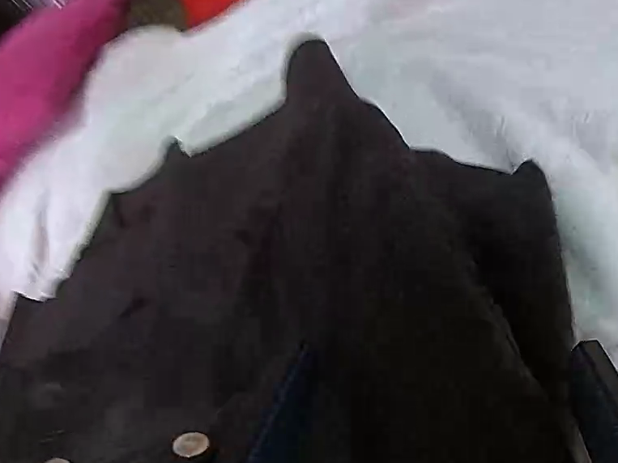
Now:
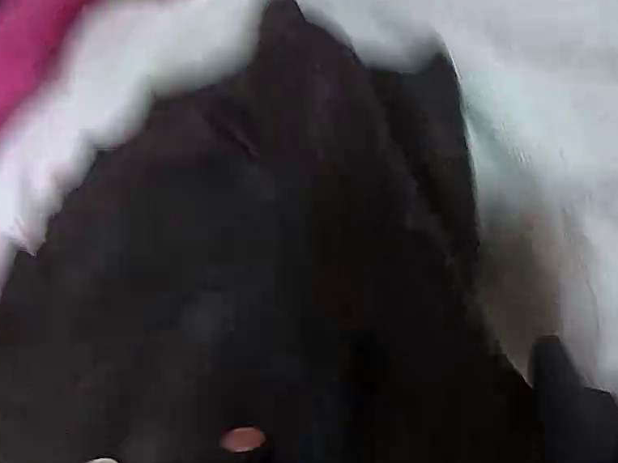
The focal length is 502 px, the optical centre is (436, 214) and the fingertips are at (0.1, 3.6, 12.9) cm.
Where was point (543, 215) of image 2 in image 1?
out of view
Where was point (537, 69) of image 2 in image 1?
out of view
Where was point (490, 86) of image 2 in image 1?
[583, 209]
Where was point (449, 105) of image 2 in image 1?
[534, 210]
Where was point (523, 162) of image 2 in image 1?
out of view
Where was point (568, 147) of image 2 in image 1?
out of view
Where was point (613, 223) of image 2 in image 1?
out of view
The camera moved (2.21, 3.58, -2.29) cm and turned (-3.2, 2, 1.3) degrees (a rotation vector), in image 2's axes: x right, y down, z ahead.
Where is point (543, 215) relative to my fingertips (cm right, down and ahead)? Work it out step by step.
Match in image 1: out of view, so can't triangulate
Depth ≈ 17.5 cm
Right of the camera = (x − centre x) × depth ÷ focal length = (543 − 436) × 17.5 ÷ 502 = 3.7 cm
Down from the camera = (y − centre y) × depth ÷ focal length = (215 − 214) × 17.5 ÷ 502 = 0.0 cm
From the fingertips = (right, down, depth) − fingertips = (3.7, 0.0, 17.5) − (0.1, 3.6, 12.9) = (3.6, -3.6, 4.6) cm
Between the fingers? no
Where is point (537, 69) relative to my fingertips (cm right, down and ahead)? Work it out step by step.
Match in image 1: out of view, so can't triangulate
Depth ≈ 20.8 cm
Right of the camera ≈ 4.4 cm
Down from the camera ≈ -6.3 cm
From the fingertips = (right, down, depth) − fingertips = (4.4, -6.3, 20.8) − (0.1, 3.6, 12.9) = (4.3, -9.9, 7.9) cm
Between the fingers? no
